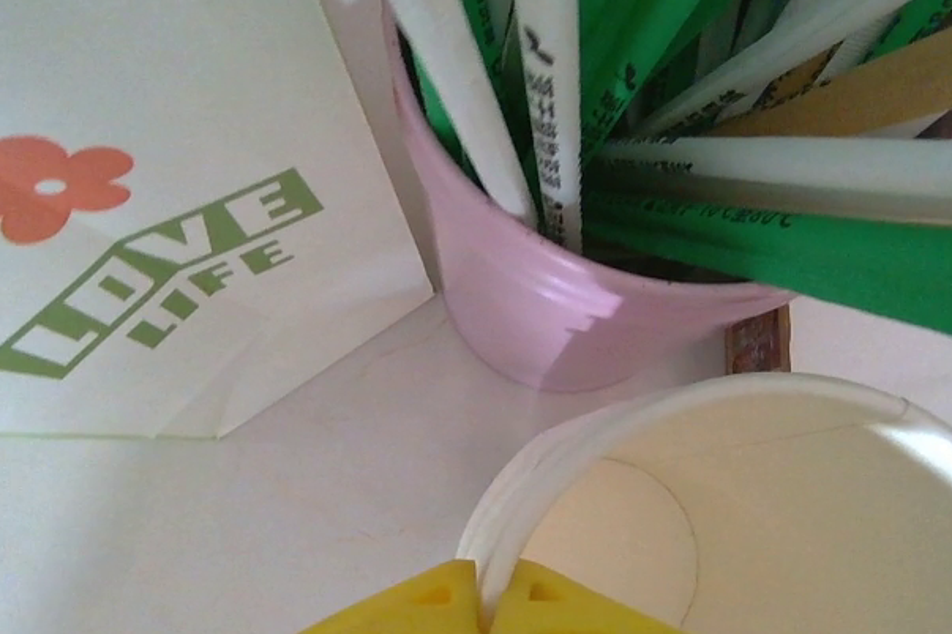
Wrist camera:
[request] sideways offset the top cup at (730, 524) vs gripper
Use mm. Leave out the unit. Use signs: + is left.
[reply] -59
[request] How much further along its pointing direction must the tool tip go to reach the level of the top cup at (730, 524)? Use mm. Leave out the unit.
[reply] 49
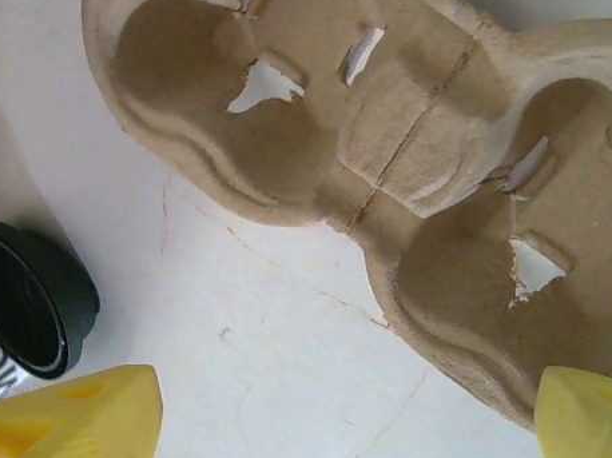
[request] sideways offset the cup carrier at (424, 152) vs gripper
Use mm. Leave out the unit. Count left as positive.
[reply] -19
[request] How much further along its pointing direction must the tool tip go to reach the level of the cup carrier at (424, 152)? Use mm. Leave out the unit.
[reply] 56
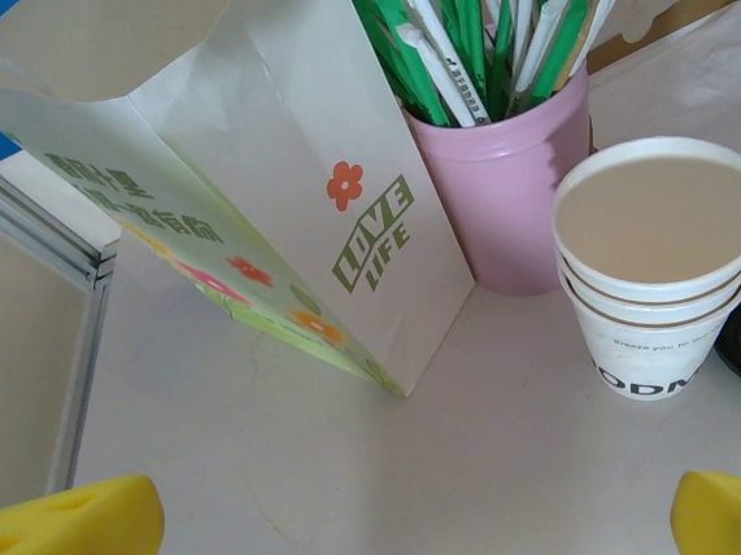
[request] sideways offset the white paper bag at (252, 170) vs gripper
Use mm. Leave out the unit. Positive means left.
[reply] 67
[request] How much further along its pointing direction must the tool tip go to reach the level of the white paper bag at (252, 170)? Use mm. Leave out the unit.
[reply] 148
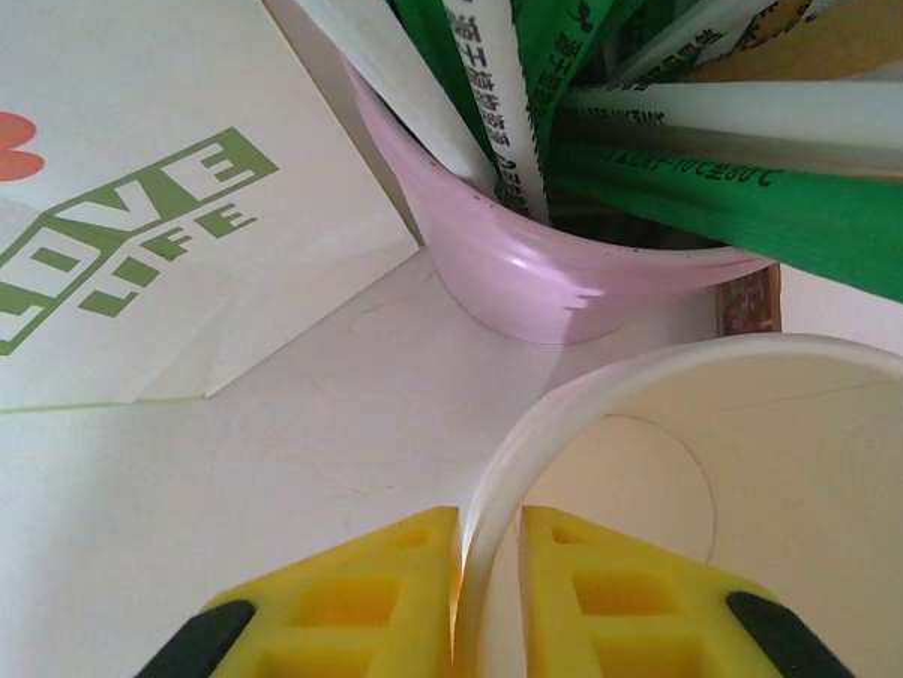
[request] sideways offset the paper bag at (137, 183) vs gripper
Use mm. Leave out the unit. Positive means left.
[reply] 66
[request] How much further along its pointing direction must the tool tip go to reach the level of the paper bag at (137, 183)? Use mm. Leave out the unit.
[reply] 40
